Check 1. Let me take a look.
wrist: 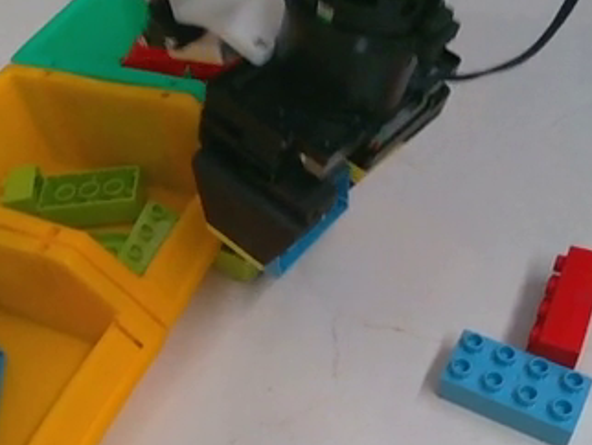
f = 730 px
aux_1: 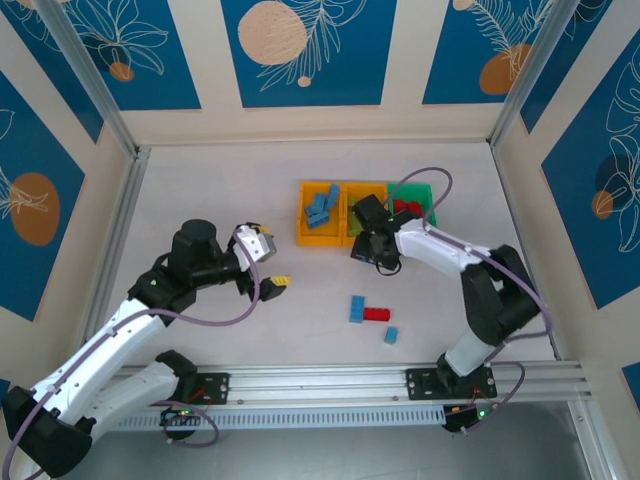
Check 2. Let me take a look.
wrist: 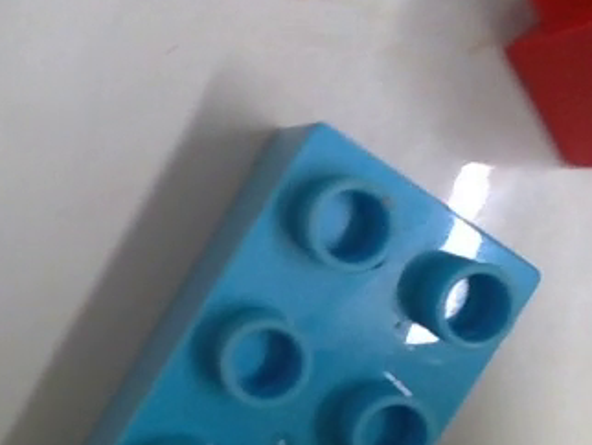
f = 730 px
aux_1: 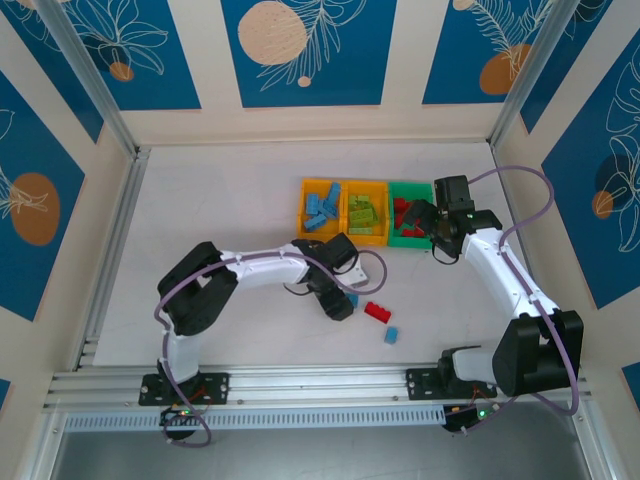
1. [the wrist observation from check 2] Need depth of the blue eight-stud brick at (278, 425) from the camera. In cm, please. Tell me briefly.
Around 7.7cm.
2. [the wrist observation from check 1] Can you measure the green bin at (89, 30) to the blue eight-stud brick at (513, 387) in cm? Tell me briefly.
It comes to 36.6cm.
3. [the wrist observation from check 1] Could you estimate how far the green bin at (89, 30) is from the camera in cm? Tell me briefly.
It's 50.8cm away.
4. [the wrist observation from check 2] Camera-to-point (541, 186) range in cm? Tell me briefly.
Around 10.1cm.
